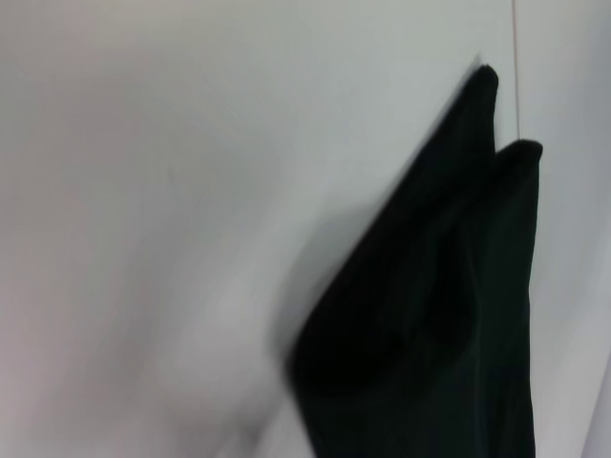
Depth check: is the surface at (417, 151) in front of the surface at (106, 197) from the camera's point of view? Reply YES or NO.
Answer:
NO
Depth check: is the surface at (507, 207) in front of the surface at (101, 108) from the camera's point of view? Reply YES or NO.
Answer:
NO
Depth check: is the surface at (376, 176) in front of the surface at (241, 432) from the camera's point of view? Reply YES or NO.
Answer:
NO
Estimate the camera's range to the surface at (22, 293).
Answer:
~4.4 inches
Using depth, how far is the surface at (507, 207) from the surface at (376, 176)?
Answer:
~3.7 inches
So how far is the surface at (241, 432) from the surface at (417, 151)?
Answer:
~5.5 inches
